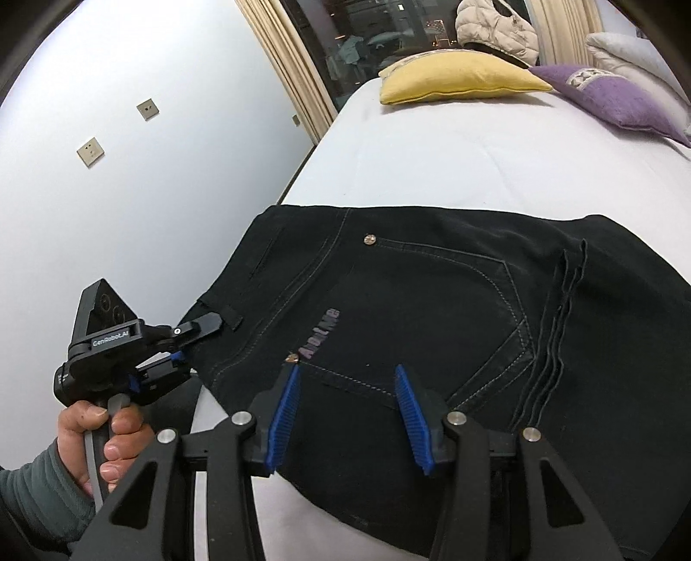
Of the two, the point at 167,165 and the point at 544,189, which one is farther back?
the point at 167,165
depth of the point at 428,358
16 cm
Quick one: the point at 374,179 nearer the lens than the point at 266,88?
yep
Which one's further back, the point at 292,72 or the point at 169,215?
the point at 292,72
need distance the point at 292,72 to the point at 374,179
200 cm
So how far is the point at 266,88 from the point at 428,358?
225 cm
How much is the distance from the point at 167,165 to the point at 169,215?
26 cm
